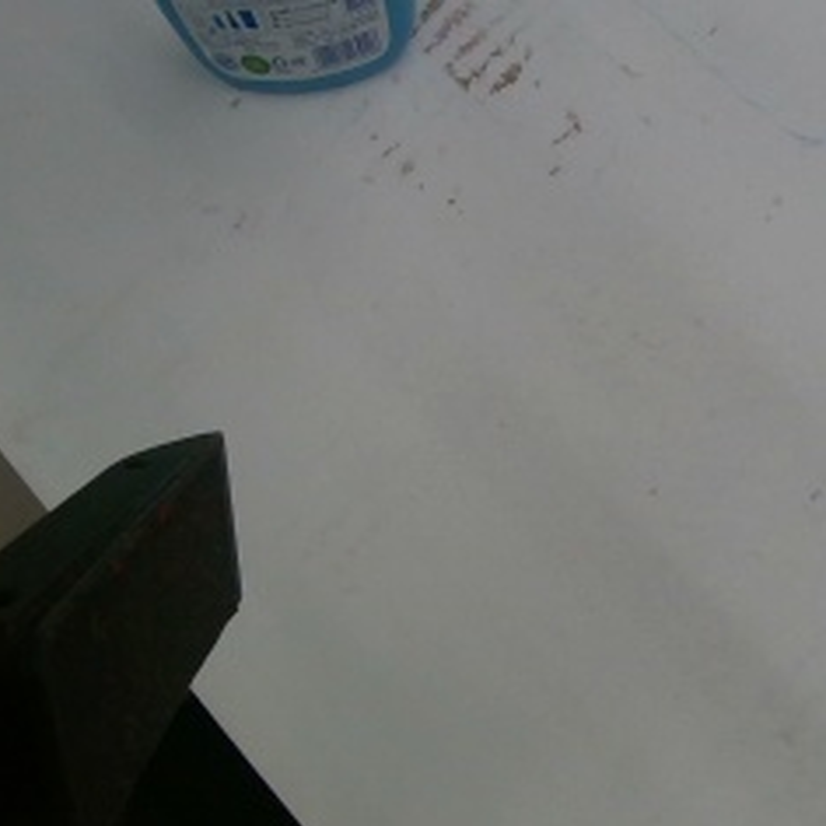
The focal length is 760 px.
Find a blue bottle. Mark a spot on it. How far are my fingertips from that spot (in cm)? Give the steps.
Where the fingertips would meet: at (566, 463), depth: about 11.2 cm
Blue bottle: at (278, 43), depth: about 27.7 cm
Forward = object depth - fingertip depth = 27.7 - 11.2 = 16.5 cm
Right of the fingertips: about -9.2 cm
Down from the fingertips: about -14.4 cm
Distance = sqrt(forward^2 + right^2 + down^2) = sqrt(16.5^2 + (-9.2)^2 + (-14.4)^2) = 23.8 cm
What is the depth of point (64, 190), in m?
0.300
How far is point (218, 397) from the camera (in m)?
0.282
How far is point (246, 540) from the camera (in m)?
0.272
